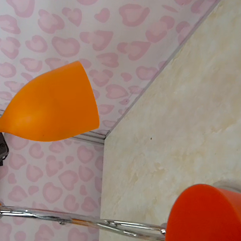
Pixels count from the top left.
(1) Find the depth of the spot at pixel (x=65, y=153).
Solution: Around 98.3 centimetres.
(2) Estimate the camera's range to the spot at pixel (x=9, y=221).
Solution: 80.5 centimetres, roughly.
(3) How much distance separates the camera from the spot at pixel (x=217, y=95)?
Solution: Roughly 44.7 centimetres from the viewpoint.
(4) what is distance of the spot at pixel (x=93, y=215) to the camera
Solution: Looks like 92.8 centimetres.
